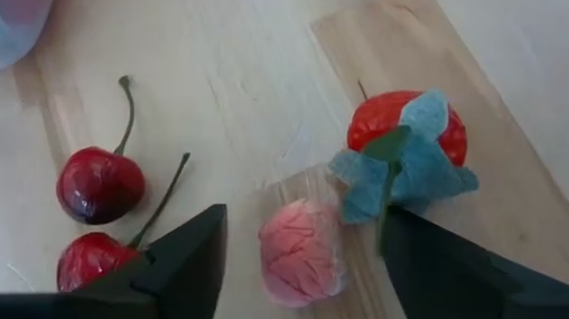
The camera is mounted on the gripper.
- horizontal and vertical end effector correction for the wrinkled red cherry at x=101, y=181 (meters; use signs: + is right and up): [-0.063, 0.009]
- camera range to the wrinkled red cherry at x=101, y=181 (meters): 0.112
